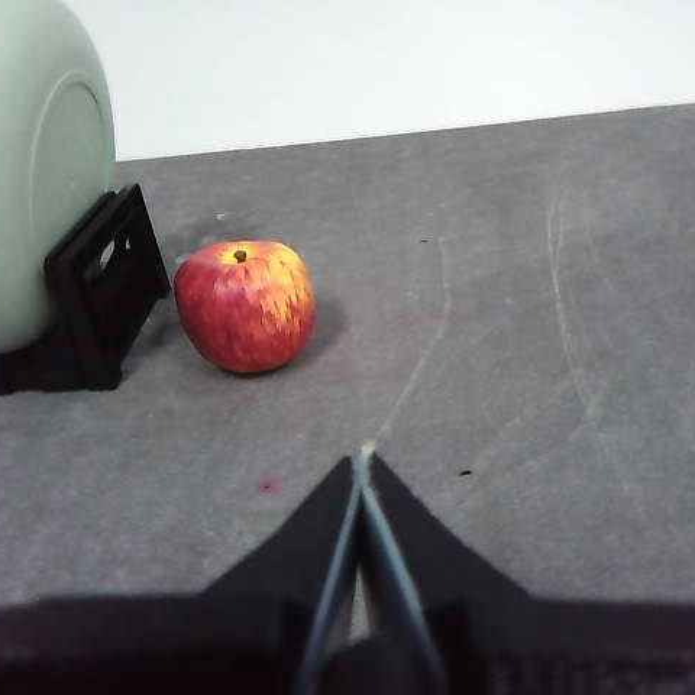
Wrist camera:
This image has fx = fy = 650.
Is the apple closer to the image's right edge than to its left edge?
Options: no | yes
no

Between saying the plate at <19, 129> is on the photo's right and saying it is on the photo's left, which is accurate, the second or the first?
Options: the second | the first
the second

